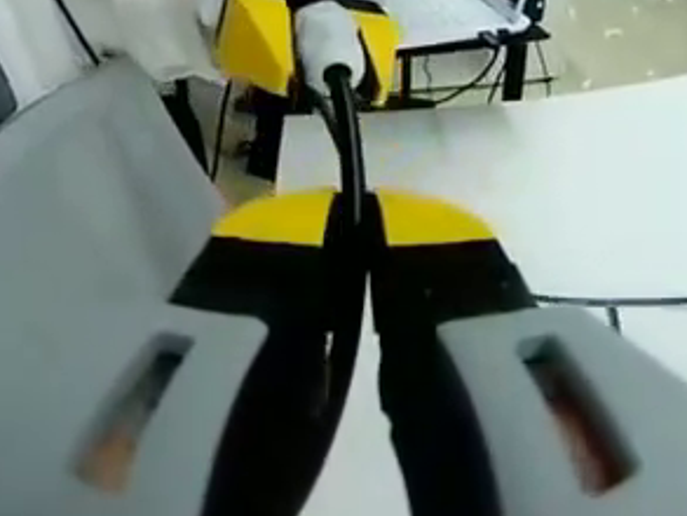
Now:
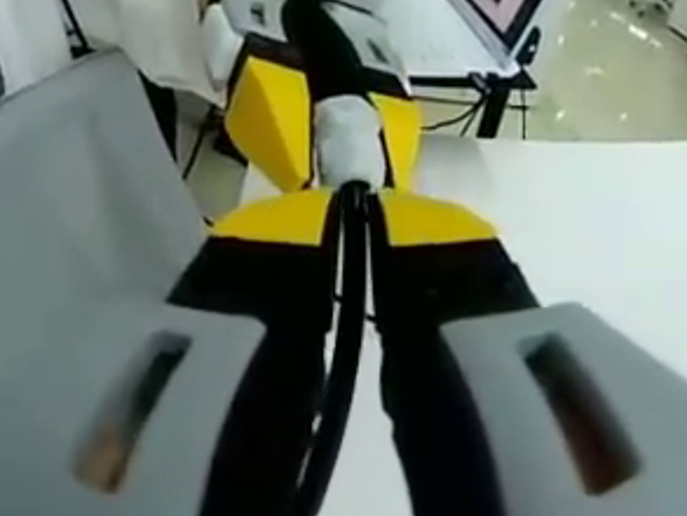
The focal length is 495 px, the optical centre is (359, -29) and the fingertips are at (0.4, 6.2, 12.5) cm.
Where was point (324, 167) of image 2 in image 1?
[304, 59]
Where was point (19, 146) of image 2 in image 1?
[34, 155]
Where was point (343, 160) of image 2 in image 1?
[320, 44]
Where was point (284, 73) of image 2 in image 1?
out of view
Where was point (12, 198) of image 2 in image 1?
[33, 209]
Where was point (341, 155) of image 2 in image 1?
[318, 41]
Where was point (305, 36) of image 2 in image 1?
out of view
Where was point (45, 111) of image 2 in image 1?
[57, 120]
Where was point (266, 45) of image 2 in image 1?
out of view
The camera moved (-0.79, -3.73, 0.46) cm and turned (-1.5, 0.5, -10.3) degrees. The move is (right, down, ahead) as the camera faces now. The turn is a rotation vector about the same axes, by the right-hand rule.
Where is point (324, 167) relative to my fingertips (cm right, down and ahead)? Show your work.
Match in image 1: (304, 59)
Lens distortion: too large to triangulate
Estimated depth ≈ 14.1 cm
Right of the camera ≈ -1.1 cm
Down from the camera ≈ 5.9 cm
Offset = (right, down, depth) - fingertips = (-1.1, 5.9, 14.1) - (0.4, 6.2, 12.5) = (-1.5, -0.3, 1.6) cm
Would the fingertips close on that exact spot? no
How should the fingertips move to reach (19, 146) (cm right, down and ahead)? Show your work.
Match in image 1: (34, 155)
Lens distortion: too large to triangulate
Estimated depth ≈ 24.0 cm
Right of the camera ≈ -21.1 cm
Down from the camera ≈ 10.9 cm
Offset = (right, down, depth) - fingertips = (-21.1, 10.9, 24.0) - (0.4, 6.2, 12.5) = (-21.5, 4.7, 11.5) cm
Would the fingertips close on that exact spot? no
